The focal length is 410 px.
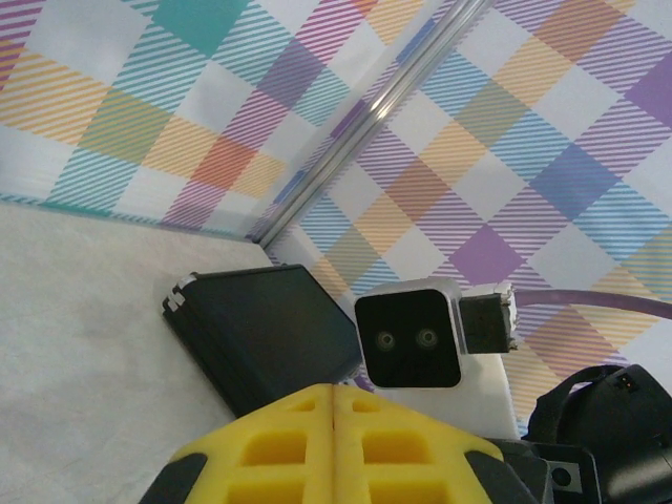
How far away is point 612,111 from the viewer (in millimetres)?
606

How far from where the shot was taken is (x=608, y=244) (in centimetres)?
59.8

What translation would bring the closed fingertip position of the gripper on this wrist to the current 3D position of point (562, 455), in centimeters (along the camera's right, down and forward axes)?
(8.6, 4.0, 6.0)

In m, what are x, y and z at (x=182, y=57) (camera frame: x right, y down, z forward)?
(-0.177, -0.235, 0.491)

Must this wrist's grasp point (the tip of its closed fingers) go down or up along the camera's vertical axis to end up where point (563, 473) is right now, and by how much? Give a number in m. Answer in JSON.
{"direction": "down", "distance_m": 0.045}

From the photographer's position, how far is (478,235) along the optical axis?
27.12 inches

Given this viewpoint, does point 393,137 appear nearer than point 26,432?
No

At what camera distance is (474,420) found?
0.167 meters

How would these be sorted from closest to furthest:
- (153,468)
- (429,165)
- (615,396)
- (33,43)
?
(615,396)
(153,468)
(33,43)
(429,165)

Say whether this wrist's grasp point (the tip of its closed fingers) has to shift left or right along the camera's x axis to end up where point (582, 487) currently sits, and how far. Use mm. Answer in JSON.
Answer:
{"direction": "right", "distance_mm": 88}

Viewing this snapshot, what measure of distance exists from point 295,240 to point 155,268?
0.351 m

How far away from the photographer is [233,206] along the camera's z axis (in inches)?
29.84

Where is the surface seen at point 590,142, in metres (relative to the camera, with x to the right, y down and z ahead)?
(0.394, -0.168, 0.618)

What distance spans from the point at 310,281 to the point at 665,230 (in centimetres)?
52.5

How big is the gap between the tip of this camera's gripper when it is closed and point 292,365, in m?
0.411

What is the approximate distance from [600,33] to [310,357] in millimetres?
647

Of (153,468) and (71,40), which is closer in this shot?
(153,468)

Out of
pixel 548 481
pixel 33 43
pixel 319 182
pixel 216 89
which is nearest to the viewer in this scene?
pixel 548 481

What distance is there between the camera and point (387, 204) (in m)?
0.773

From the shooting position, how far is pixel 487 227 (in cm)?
68.2

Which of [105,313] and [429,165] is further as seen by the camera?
[429,165]

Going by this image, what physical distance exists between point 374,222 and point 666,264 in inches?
17.57

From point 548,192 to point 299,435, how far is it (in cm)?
68.0

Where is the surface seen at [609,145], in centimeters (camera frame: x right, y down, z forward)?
(41.5, -16.0, 60.5)

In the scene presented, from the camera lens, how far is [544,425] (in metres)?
0.209

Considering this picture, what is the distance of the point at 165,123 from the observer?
543 millimetres

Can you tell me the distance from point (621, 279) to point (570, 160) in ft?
0.632
